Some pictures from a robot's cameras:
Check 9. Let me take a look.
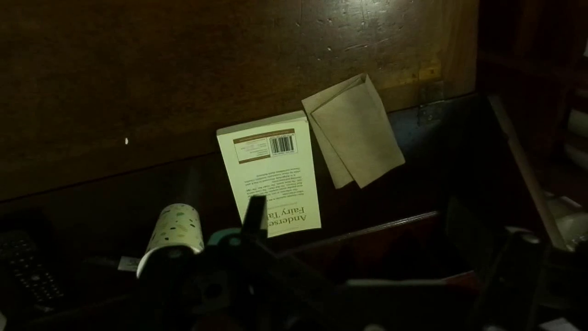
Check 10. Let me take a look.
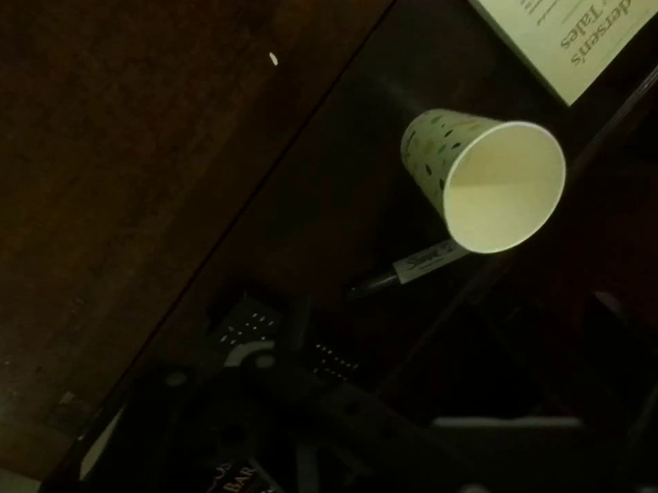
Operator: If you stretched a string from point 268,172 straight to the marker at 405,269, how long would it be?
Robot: around 0.146 m
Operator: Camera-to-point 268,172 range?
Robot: around 0.394 m
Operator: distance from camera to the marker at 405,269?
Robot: around 0.440 m
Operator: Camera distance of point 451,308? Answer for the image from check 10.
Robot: around 0.482 m
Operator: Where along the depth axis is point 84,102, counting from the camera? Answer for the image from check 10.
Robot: around 0.356 m
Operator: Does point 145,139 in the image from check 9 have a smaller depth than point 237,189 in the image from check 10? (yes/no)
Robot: no
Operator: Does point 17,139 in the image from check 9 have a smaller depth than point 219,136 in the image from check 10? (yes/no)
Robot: no
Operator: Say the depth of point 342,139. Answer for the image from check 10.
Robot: around 0.391 m
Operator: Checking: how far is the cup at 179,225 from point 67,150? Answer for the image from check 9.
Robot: around 0.178 m
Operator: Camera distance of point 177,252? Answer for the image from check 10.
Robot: around 0.407 m
